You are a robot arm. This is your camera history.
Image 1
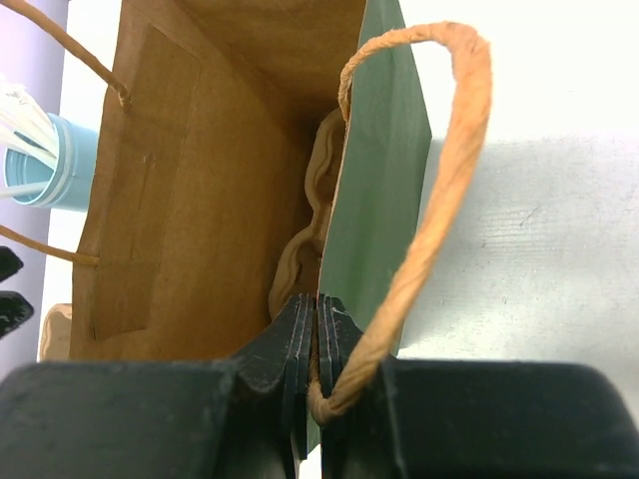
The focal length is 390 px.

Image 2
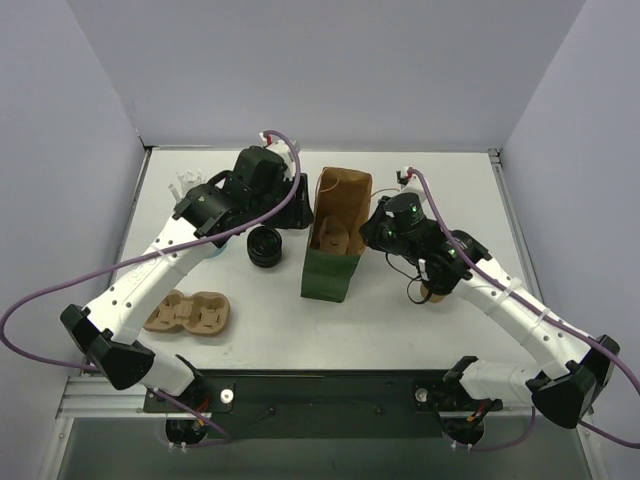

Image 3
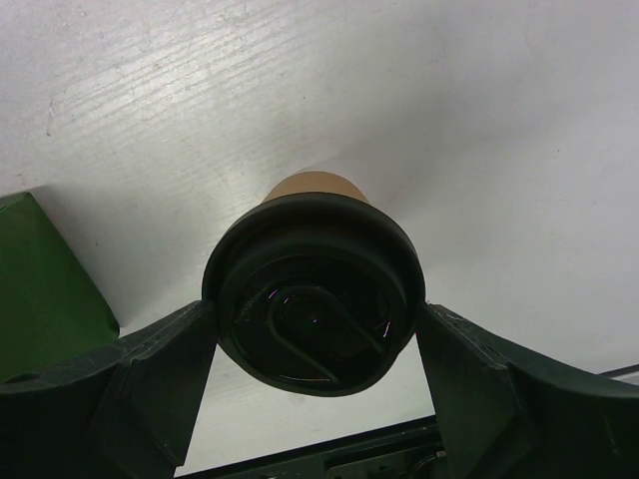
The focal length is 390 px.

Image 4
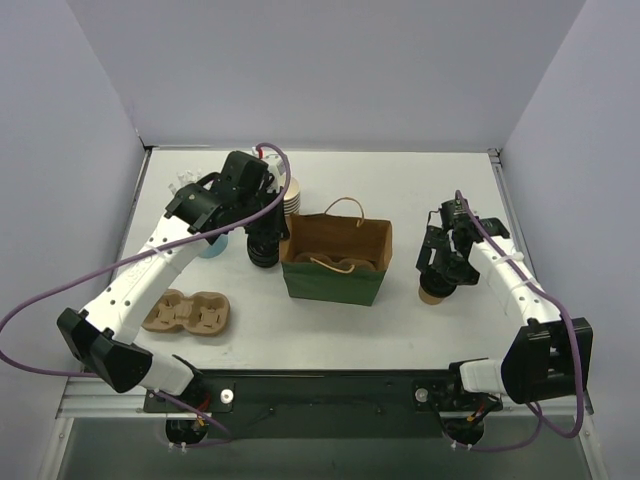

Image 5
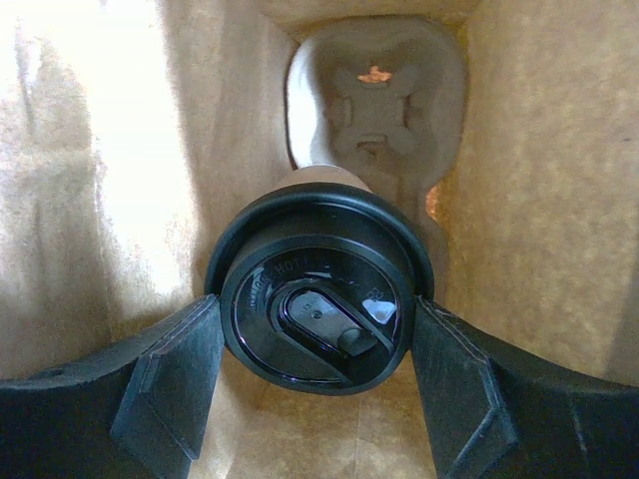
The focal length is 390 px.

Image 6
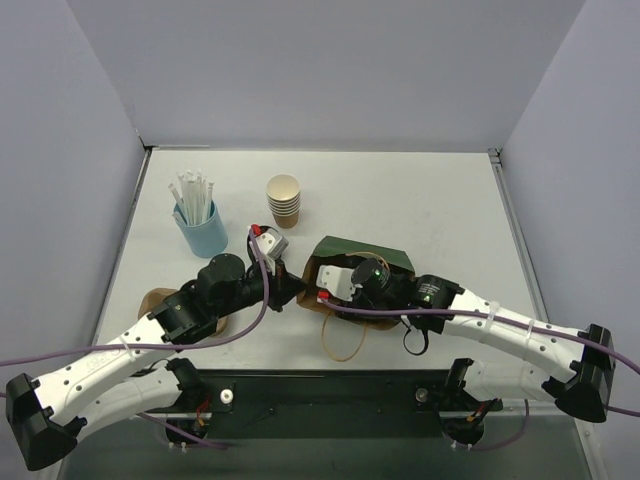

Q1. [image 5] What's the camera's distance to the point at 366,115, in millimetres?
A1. 245 mm

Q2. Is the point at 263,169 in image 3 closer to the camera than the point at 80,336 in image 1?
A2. no

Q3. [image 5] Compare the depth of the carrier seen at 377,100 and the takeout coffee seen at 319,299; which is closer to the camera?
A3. the takeout coffee

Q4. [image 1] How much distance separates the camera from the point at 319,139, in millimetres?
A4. 340 mm

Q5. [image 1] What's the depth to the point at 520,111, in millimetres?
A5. 348 mm

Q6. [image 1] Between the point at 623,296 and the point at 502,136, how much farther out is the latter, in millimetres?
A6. 52 mm

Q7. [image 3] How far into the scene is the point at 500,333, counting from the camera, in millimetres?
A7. 275 mm

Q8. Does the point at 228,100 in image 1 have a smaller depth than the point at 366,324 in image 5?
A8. no

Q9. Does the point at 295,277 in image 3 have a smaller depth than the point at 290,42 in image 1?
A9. yes

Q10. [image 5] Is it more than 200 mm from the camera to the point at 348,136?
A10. yes

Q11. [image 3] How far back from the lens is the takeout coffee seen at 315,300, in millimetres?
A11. 132 mm

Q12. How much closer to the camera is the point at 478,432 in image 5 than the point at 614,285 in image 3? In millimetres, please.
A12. 193 mm

